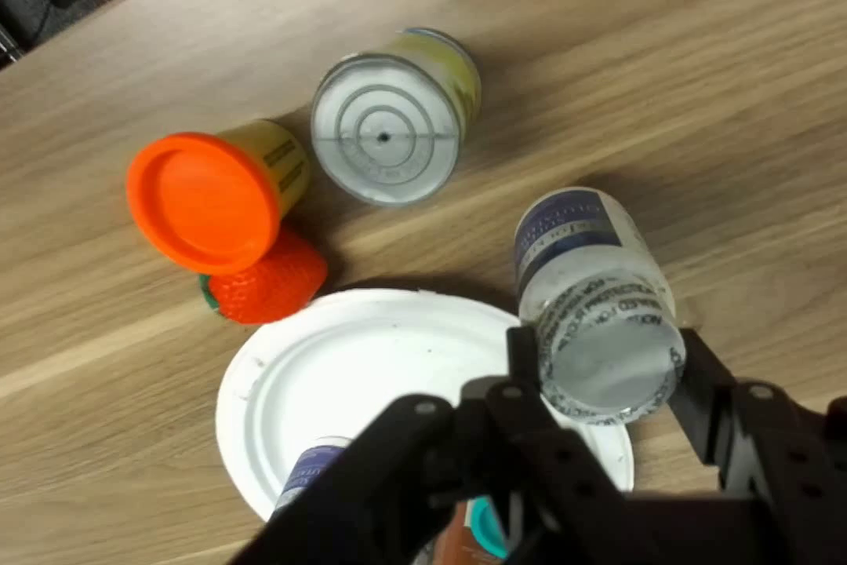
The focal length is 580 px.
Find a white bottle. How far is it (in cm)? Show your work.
Pixel: (594, 295)
Edges: (532, 324), (667, 283)
Size in pixels = sqrt((667 - 532)^2 + (324 - 283)^2) = 141 px
Physical size: about 4.0 cm
Distance from the camera = focal length * physical size / size in pixels = 580 * 4.0 / 141 = 16.5 cm
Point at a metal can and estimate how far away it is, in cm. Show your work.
Pixel: (396, 103)
Edges: (322, 81), (462, 142)
Size in pixels = sqrt((462 - 322)^2 + (142 - 81)^2) = 153 px
Physical size: about 4.3 cm
Distance from the camera = focal length * physical size / size in pixels = 580 * 4.3 / 153 = 16.3 cm
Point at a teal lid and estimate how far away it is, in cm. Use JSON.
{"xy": [480, 519], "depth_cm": 26.7}
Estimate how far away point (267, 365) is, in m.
0.278
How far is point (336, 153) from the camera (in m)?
0.174
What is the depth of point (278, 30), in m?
0.221
